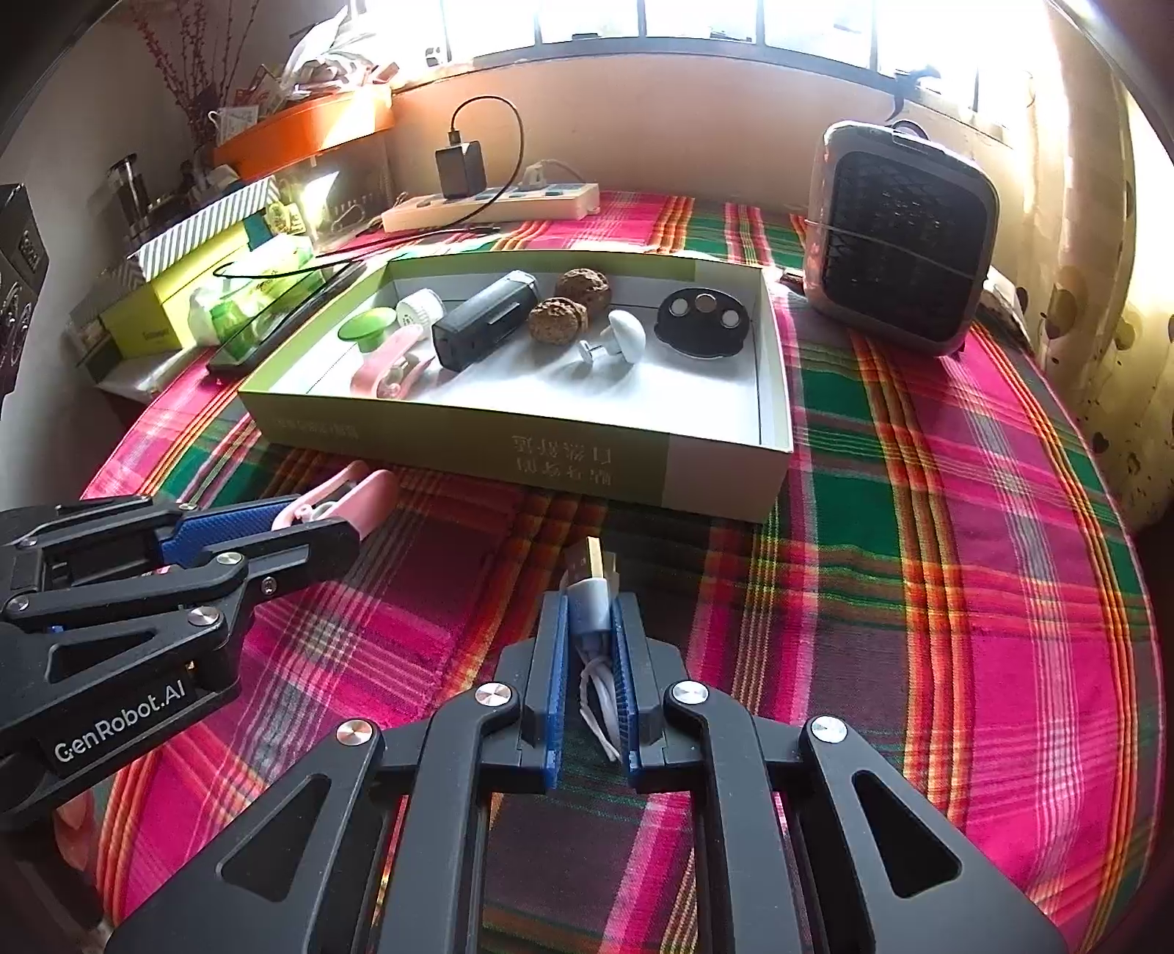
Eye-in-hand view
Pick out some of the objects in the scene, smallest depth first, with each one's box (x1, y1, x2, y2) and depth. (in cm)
- green cardboard box: [240, 250, 793, 522], 15.4 cm
- gray portable heater: [804, 122, 999, 354], 16.8 cm
- white plastic knob: [578, 310, 646, 365], 19.5 cm
- green round cap: [338, 307, 397, 353], 19.8 cm
- black plastic case: [432, 271, 539, 372], 20.5 cm
- black oval device: [654, 288, 750, 359], 20.6 cm
- walnut: [527, 297, 588, 346], 20.7 cm
- walnut: [554, 268, 612, 321], 22.0 cm
- white plastic knob: [395, 288, 445, 329], 22.4 cm
- white power strip: [382, 183, 600, 233], 37.2 cm
- black power adapter: [435, 129, 486, 200], 38.6 cm

